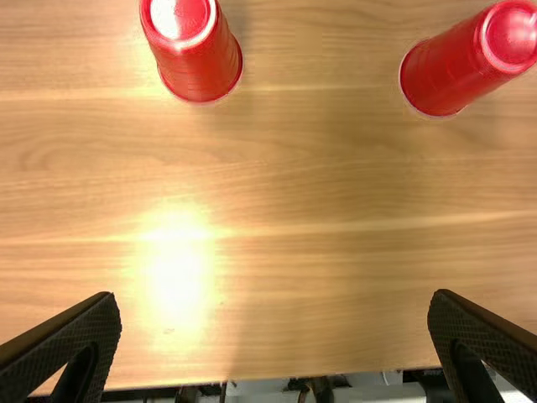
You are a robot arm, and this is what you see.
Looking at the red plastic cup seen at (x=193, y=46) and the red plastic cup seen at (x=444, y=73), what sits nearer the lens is the red plastic cup seen at (x=193, y=46).
